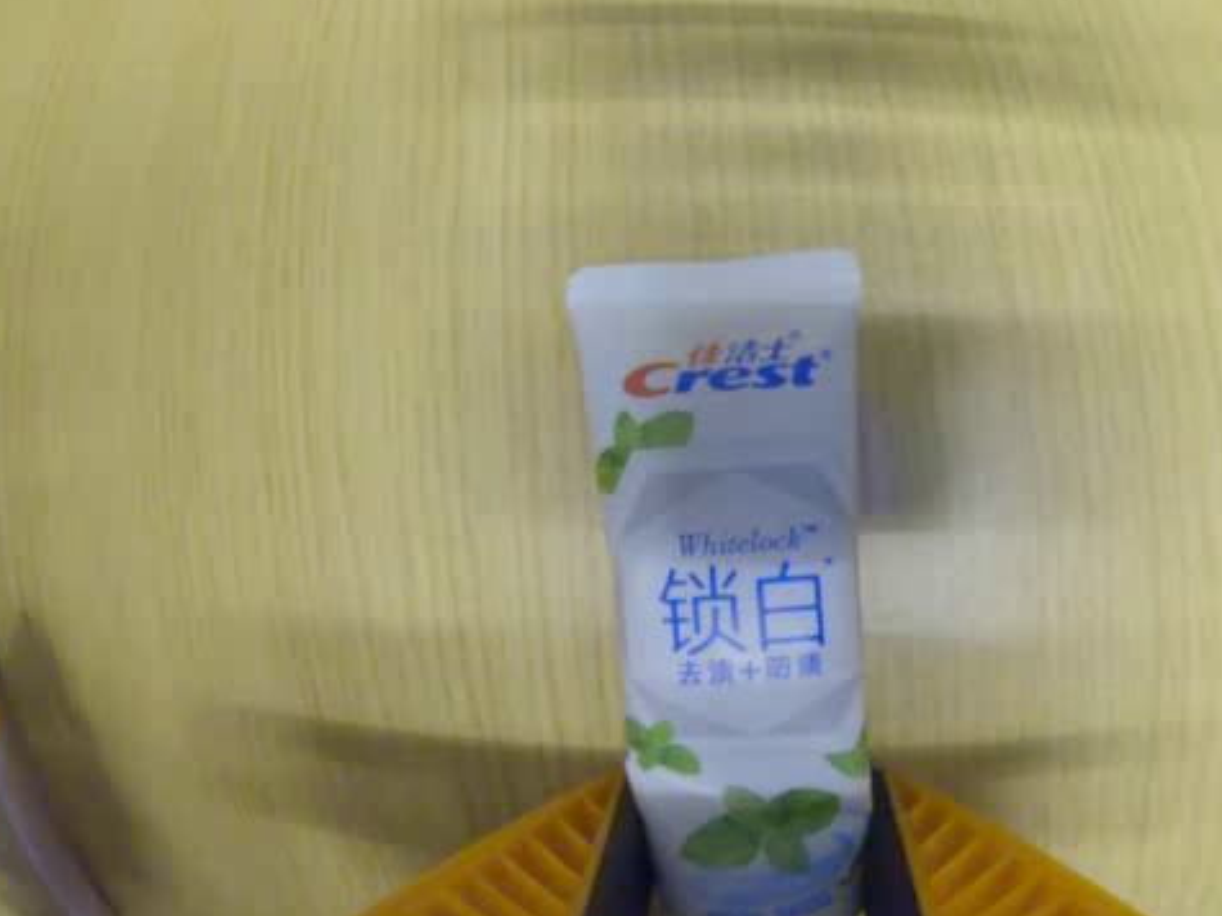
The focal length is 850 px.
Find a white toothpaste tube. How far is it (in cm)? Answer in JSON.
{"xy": [708, 338], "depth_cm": 11.1}
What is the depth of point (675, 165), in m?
0.132
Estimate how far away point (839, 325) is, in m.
0.110
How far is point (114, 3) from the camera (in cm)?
13.3
